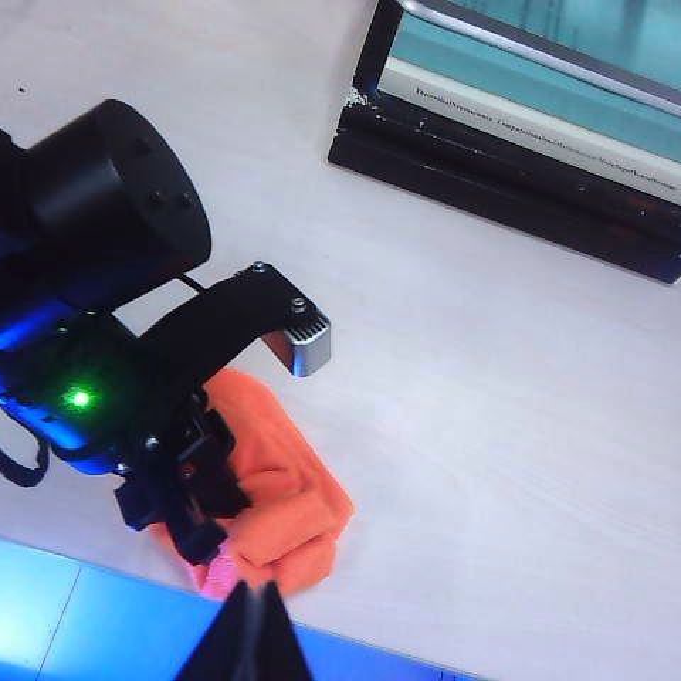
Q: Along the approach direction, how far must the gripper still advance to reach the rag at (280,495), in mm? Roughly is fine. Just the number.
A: 192
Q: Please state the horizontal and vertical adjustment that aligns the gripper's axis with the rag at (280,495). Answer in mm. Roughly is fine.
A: 14 left; 175 down
